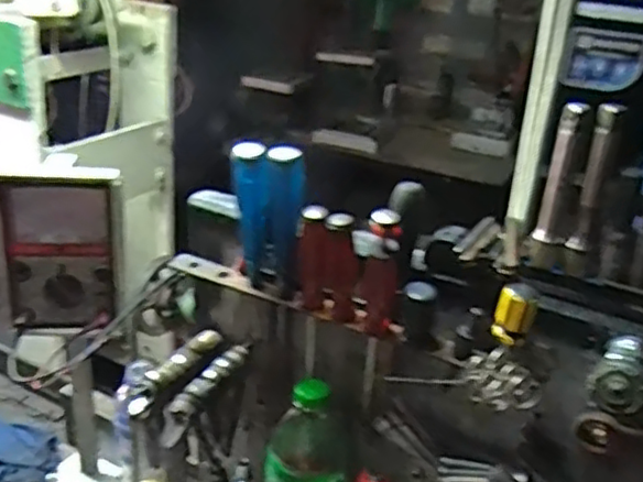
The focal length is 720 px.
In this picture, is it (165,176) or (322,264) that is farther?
(165,176)

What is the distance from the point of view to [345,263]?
0.575 metres

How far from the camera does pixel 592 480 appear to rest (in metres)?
0.561

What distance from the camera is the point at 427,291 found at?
55.0cm

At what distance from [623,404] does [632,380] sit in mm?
17

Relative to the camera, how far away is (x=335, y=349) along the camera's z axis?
2.117ft

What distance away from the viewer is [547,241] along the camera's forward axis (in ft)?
1.731

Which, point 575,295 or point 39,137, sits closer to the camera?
point 575,295

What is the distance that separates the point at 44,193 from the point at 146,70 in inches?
27.20

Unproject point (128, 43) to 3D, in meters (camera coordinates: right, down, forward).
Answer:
(-0.342, -0.350, 1.261)

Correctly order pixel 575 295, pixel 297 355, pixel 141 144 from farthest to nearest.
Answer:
pixel 141 144 > pixel 297 355 > pixel 575 295

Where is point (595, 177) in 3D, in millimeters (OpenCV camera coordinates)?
(187, -43, 497)

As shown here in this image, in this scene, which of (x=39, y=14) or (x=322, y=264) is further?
(x=39, y=14)

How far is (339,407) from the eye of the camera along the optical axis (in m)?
0.669

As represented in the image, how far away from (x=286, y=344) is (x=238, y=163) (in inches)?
7.27

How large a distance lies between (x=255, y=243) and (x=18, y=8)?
2.399 feet

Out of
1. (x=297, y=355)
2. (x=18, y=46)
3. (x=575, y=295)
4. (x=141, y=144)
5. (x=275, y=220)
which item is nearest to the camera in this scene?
(x=575, y=295)

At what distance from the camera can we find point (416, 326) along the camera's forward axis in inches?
22.01

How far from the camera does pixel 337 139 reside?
2940mm

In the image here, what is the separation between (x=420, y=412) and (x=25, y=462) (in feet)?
1.797

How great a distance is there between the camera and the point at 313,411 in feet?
2.080

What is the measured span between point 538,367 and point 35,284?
0.493m

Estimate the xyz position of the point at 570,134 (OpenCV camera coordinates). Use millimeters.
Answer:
(170, -72, 492)
